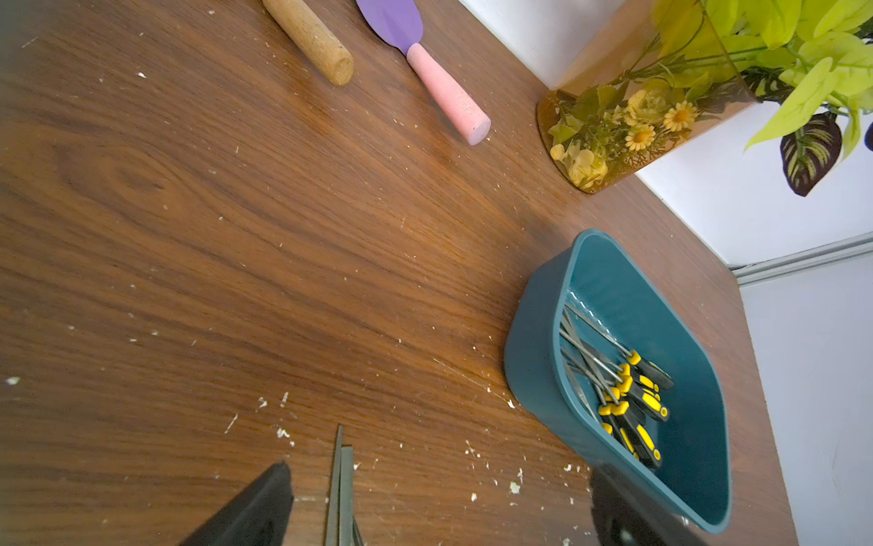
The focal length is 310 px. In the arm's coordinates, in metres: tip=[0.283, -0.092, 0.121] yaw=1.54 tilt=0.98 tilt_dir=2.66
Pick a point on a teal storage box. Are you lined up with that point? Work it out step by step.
Teal storage box: pixel (592, 275)
Where the gripper would land, going straight down: (338, 450)
Offset right in the image ~ 0.233 m
Offset up in the image ~ 0.145 m
Image right, in the arm's axes = (cos(yaw), sin(yaw)) = (cos(1.54), sin(1.54)) = (0.031, 1.000)
Image up, in the arm's axes = (-sin(yaw), cos(yaw)) = (-1.000, 0.031)
Move = offset right * image right + offset up * image up = 0.233 * (0.031, 1.000) + 0.145 * (-1.000, 0.031) = (-0.138, 0.237) m
Goal = tip + move = (0.283, -0.092) + (-0.138, 0.237) = (0.145, 0.145) m
Distance to move = sqrt((-0.138)**2 + 0.237**2) = 0.274 m
Lined up (within 0.02 m)? 0.274 >= 0.02, so no
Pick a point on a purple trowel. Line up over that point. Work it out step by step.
Purple trowel: pixel (392, 17)
Where the gripper would land, going straight down: (338, 450)
Offset right in the image ~ 0.005 m
Offset up in the image ~ 0.350 m
Image right, in the arm's axes = (cos(yaw), sin(yaw)) = (cos(1.54), sin(1.54)) = (0.031, 1.000)
Image up, in the arm's axes = (-sin(yaw), cos(yaw)) = (-1.000, 0.031)
Move = offset right * image right + offset up * image up = 0.005 * (0.031, 1.000) + 0.350 * (-1.000, 0.031) = (-0.350, 0.016) m
Goal = tip + move = (0.283, -0.092) + (-0.350, 0.016) = (-0.067, -0.076) m
Distance to move = sqrt((-0.350)**2 + 0.016**2) = 0.350 m
Lined up before moving (within 0.02 m)? 0.350 >= 0.02, so no
